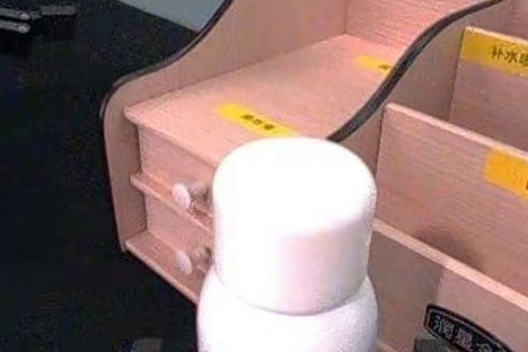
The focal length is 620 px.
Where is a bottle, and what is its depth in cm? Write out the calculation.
Location: (286, 321)
Opposite edges: (197, 316), (376, 316)
Size in pixels = 376 − 197 = 179 px
True size ≈ 4.2 cm
Depth = focal length × true size ÷ size in pixels = 620 × 4.2 ÷ 179 = 14.5 cm
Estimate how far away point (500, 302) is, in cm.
18.2
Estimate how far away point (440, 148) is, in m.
0.247
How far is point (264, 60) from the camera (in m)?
0.360
